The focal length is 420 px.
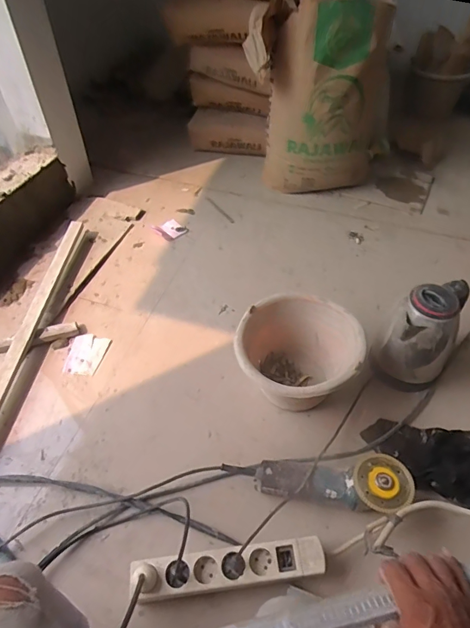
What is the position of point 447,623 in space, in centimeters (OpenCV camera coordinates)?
(17.7, 25.6, 34.8)

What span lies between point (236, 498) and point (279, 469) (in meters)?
0.101

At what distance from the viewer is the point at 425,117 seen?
65.26 inches

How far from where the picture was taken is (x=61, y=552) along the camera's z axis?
2.379ft

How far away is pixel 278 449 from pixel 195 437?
6.86 inches

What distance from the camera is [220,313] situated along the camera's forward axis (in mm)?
1068

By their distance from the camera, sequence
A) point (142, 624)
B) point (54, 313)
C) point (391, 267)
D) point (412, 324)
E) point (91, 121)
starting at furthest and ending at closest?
point (91, 121), point (391, 267), point (54, 313), point (412, 324), point (142, 624)

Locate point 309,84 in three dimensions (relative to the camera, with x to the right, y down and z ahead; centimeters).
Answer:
(20.0, -62.0, 111.8)

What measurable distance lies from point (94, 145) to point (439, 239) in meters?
1.152

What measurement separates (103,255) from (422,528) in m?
1.008

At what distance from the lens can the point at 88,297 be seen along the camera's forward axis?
1.116 metres

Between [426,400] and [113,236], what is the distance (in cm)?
95.6

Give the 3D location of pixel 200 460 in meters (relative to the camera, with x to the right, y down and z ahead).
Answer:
(-0.070, 0.295, 0.842)

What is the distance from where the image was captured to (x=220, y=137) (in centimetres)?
149.4

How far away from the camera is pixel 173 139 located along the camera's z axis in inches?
60.24

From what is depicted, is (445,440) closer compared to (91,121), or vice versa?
(445,440)

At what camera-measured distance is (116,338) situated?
40.68 inches

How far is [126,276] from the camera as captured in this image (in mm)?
1157

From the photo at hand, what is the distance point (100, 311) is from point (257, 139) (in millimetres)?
860

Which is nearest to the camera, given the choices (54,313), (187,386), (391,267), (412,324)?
(412,324)

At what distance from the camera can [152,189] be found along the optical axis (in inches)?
56.30

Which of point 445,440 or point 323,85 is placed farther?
point 323,85

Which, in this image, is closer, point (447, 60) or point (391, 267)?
point (391, 267)
